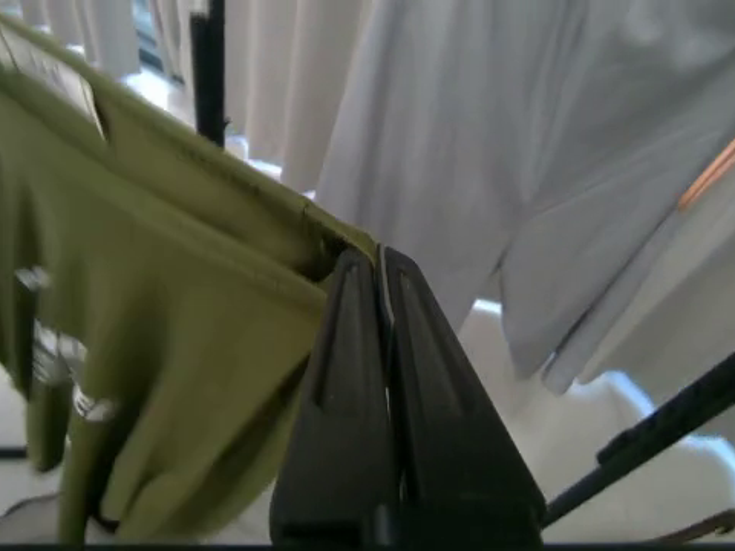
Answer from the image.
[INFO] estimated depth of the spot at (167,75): 180.5 cm.
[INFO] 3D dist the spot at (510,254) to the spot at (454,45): 27.4 cm.
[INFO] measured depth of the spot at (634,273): 63.1 cm.
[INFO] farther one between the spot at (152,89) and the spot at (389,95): The spot at (152,89).
